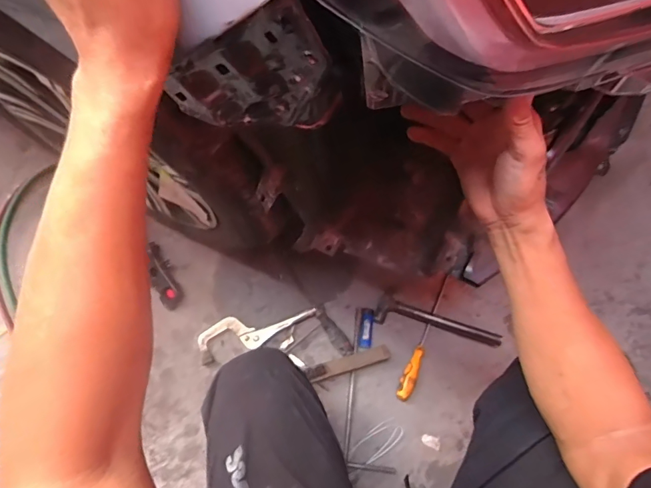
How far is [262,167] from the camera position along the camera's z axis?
1.719 feet

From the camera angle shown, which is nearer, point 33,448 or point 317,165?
point 33,448

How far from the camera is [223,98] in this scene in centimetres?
38.0

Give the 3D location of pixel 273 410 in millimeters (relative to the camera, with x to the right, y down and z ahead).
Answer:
(-69, 221, 574)

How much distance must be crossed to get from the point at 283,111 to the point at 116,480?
30.1cm

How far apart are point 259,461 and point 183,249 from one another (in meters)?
0.545

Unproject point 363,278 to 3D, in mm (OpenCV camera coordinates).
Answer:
(83, 75, 942)

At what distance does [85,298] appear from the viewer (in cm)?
25.3

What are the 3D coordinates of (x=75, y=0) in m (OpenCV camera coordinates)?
(-0.136, -0.133, 0.238)

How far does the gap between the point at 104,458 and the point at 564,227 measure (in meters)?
0.968

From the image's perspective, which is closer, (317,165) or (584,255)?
(317,165)

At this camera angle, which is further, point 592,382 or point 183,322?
point 183,322

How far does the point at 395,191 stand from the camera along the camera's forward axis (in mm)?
770

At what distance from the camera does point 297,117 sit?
391 millimetres

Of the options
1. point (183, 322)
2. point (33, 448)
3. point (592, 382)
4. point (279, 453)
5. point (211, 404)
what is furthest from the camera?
point (183, 322)

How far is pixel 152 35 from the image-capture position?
25.6 cm

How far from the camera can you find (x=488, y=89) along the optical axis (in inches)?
11.49

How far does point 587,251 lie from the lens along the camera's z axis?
94.1 cm

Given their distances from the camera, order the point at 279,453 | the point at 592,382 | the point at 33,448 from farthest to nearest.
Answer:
the point at 279,453 > the point at 592,382 > the point at 33,448

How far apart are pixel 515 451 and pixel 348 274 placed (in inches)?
20.37

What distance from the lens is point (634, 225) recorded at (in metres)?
0.941

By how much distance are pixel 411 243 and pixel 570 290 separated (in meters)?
0.359

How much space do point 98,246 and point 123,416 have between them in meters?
0.108
